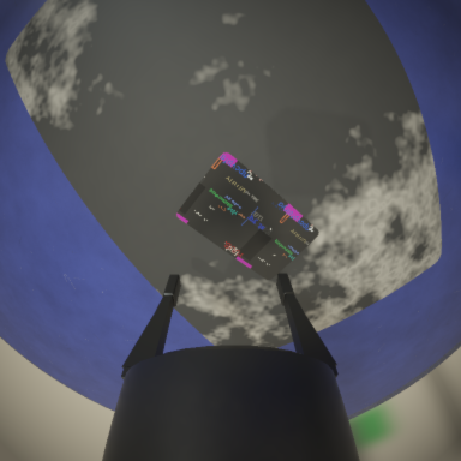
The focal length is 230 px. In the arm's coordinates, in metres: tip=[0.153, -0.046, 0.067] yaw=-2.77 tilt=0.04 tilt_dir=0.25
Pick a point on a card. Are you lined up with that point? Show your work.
Card: pixel (246, 217)
Going straight down, the gripper lands at: (229, 256)
Gap right in the picture ≈ 0.011 m
Gap up in the picture ≈ 0.030 m
Picture right, in the arm's axes = (cos(yaw), sin(yaw)) = (cos(-2.77), sin(-2.77)) = (-0.932, -0.363)
Picture up, in the arm's axes = (-sin(yaw), cos(yaw)) = (0.363, -0.932)
Move = gap right × picture right + gap up × picture up = 0.011 × (-0.932, -0.363) + 0.030 × (0.363, -0.932) = (0.001, -0.032) m
New position = tip + move = (0.153, -0.046) + (0.001, -0.032) = (0.154, -0.078) m
Distance to move = √(0.001² + (-0.032)²) = 0.032 m
Lined up (within 0.02 m)? 0.032 ≥ 0.02, so no
